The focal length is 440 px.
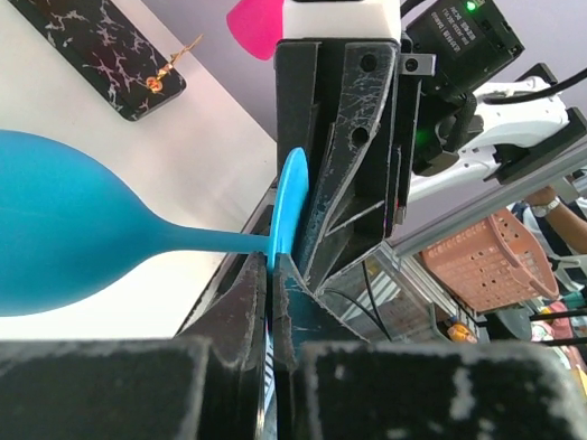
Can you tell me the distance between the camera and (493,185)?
772 millimetres

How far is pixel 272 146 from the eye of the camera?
0.770 m

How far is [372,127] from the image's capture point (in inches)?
7.46

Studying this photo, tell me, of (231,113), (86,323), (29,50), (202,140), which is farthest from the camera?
(231,113)

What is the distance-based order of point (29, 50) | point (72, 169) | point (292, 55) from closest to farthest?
point (72, 169)
point (292, 55)
point (29, 50)

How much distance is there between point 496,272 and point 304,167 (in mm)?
852

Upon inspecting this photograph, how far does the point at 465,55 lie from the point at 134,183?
1.247 feet

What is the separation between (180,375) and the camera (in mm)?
40

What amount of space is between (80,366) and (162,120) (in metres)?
0.599

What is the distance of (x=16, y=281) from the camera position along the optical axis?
14.4 cm

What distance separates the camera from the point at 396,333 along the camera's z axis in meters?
0.851

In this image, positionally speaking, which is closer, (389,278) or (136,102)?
(136,102)

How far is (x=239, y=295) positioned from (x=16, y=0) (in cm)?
57.6

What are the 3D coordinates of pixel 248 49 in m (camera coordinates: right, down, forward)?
(-0.062, -0.231, 0.582)

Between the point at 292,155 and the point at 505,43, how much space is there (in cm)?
17.6

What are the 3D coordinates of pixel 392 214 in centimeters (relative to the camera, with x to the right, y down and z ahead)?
(5.1, -0.3, 22.7)

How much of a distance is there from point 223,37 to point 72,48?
0.294 m

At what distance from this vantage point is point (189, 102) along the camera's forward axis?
656mm

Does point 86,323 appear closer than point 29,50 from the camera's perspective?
Yes

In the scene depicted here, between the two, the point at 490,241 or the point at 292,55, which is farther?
the point at 490,241

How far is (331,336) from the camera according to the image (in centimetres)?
8.1

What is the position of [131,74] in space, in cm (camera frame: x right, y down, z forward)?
(-21.5, -19.3, 56.2)

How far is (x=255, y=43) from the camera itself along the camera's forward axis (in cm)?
57.8
